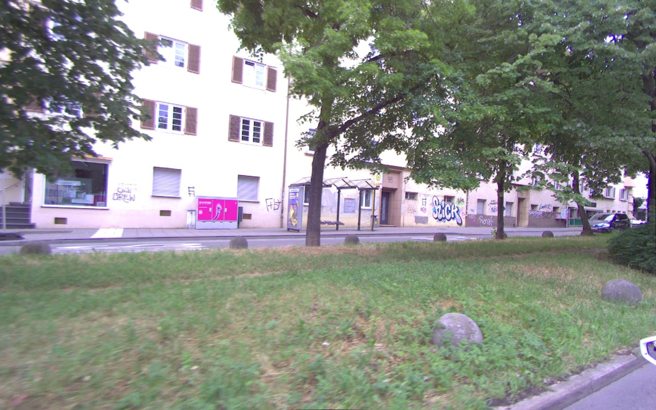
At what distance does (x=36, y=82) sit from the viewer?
4.73 meters

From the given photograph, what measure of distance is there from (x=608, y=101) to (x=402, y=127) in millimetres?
4494

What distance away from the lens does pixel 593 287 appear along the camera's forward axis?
17.6ft

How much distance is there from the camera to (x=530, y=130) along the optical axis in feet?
22.7

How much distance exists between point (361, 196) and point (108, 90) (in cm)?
1842

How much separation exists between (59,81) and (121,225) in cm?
1119

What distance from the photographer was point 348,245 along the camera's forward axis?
824 cm

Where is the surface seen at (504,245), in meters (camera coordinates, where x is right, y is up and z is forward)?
(5.05, -1.08, 9.80)

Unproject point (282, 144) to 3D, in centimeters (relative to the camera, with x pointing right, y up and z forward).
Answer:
(-272, 349, 1920)

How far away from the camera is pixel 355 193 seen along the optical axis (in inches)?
861

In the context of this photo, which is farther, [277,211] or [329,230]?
[277,211]

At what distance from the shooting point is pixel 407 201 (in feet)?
79.8

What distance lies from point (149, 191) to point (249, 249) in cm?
1184

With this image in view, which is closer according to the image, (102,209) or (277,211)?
(102,209)

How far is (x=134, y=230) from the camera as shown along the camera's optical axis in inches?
498

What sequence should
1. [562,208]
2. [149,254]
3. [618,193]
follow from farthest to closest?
[618,193] → [562,208] → [149,254]

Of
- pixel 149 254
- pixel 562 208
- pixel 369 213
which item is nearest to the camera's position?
pixel 149 254

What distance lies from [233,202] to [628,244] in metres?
15.3

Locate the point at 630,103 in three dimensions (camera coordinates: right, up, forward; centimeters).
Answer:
(611, 203, 685)

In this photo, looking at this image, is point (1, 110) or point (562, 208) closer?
point (1, 110)

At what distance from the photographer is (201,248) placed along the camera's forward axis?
6.22 metres

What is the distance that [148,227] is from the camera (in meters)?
14.2

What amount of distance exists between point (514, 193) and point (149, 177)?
2953 centimetres
